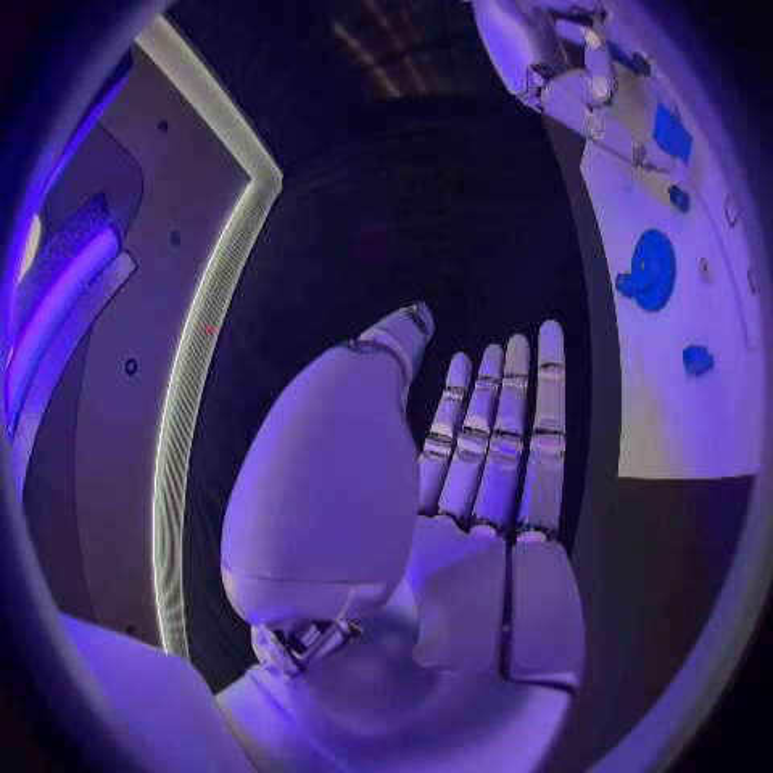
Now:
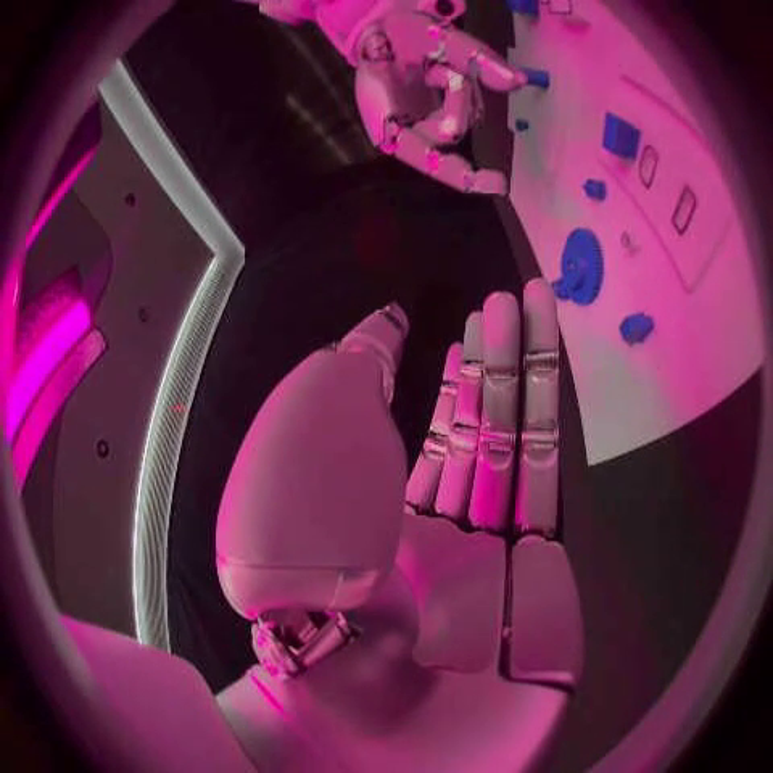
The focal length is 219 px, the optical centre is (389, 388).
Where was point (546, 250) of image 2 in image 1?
[618, 237]
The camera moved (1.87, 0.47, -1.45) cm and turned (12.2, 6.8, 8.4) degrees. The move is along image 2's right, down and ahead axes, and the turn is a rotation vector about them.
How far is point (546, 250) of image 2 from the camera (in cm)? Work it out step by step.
Match in image 1: (618, 237)
Lens distortion: too large to triangulate
Estimated depth ≈ 23.4 cm
